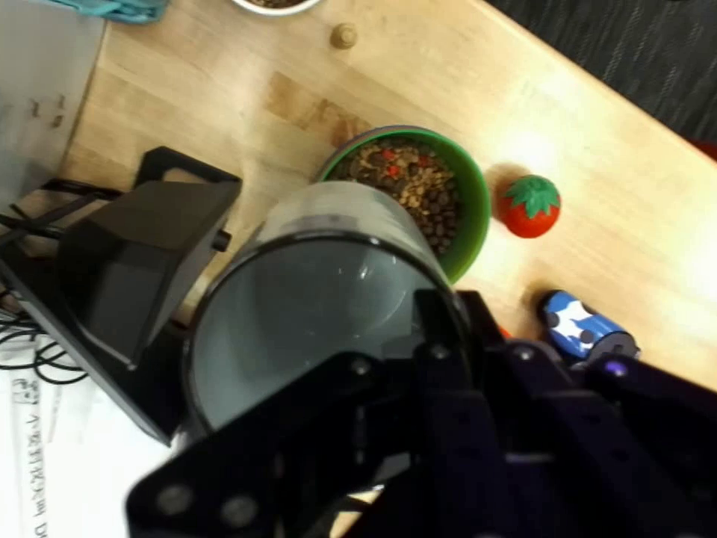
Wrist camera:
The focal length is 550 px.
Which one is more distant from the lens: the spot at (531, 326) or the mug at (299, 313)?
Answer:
the spot at (531, 326)
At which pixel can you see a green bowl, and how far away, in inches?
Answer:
(473, 201), 14.3 in
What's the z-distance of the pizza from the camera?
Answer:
No pizza in view, so I can't say.
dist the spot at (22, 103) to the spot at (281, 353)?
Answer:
7.3 in
